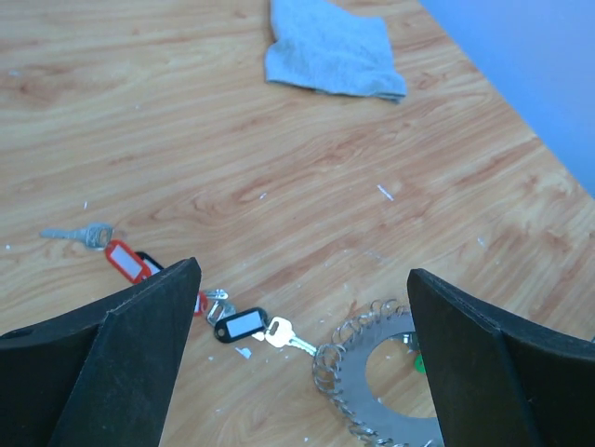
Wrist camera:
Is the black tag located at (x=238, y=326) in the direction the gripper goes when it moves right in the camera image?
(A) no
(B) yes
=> A
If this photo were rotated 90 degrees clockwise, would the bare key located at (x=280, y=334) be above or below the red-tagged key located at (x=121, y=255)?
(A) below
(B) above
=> A
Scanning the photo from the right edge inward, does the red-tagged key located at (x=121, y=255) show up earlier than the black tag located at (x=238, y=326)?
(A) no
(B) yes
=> A
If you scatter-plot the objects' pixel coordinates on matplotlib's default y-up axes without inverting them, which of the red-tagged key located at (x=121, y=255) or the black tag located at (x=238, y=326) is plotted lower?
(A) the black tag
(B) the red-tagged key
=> B
